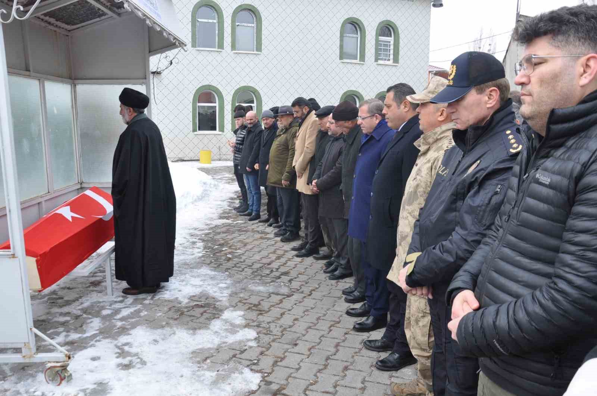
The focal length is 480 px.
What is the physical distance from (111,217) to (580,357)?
188 inches

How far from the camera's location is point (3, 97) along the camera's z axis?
309cm

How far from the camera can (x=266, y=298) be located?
508 centimetres

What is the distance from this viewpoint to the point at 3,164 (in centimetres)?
317

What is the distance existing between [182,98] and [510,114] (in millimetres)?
18234

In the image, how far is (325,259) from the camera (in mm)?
6672

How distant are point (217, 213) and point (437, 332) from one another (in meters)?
7.69

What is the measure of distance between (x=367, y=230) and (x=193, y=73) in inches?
663

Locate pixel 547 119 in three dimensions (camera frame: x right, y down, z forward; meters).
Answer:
(0.80, -0.26, 1.57)

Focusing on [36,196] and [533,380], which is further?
[36,196]

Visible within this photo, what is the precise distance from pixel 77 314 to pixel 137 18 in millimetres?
3620

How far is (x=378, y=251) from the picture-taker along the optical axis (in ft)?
12.6

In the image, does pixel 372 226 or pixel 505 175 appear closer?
pixel 505 175

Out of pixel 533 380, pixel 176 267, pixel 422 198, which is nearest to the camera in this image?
pixel 533 380

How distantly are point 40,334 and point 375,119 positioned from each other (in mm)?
3211

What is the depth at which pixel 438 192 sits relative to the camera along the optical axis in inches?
101

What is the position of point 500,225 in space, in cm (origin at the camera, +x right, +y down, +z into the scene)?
(76, 10, 183)

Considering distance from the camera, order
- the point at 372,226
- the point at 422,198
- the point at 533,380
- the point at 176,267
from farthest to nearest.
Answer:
the point at 176,267
the point at 372,226
the point at 422,198
the point at 533,380

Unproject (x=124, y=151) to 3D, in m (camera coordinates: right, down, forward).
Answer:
(-1.79, -0.48, 5.00)

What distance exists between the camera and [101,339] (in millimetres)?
4008

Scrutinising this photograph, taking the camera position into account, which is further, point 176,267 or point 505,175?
point 176,267

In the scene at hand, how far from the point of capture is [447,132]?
9.82 ft

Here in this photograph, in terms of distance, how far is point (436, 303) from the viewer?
249cm
